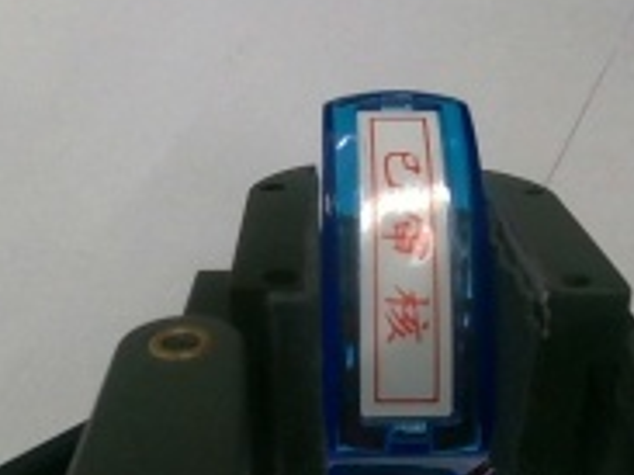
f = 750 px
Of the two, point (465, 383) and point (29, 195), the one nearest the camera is point (465, 383).
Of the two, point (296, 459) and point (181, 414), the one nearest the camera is point (181, 414).
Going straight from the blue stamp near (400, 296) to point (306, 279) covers 0.7 in.
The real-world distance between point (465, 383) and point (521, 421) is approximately 0.4 in.
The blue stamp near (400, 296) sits 3.9 in from the camera.
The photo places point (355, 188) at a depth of 4.1 in.
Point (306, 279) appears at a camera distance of 3.5 in.
